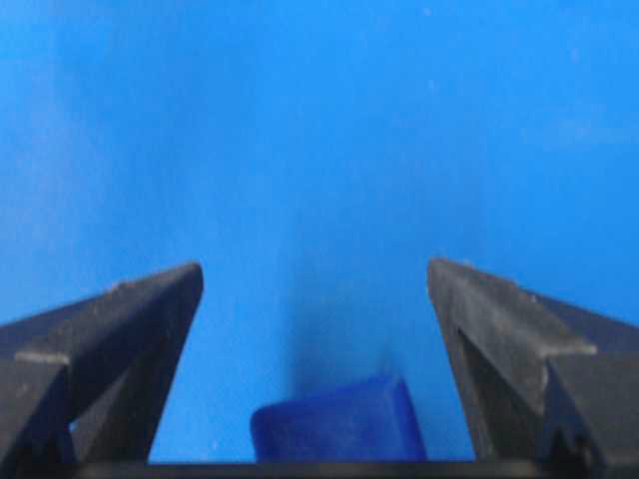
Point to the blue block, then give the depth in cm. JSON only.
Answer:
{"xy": [334, 428], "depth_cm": 15.5}

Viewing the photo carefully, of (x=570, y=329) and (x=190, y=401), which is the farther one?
(x=190, y=401)

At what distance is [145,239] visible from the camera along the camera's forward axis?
22.1 centimetres

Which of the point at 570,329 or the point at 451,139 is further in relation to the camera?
the point at 451,139

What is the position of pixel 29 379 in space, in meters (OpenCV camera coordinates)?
(-0.037, 0.017, 0.085)

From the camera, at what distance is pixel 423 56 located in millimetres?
236

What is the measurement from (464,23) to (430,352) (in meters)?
0.122

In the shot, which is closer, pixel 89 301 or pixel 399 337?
pixel 89 301

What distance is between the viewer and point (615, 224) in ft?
0.706

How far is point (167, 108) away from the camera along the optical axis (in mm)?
234

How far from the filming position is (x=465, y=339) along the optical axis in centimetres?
14.0

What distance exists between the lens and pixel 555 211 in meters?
0.217

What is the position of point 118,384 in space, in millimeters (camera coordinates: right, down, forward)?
(-39, 27, 127)

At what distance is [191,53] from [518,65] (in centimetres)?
11.9

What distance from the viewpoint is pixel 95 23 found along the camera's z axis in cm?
24.5

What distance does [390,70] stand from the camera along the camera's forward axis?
0.235 m

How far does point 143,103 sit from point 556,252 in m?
0.153

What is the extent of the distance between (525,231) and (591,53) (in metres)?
0.073
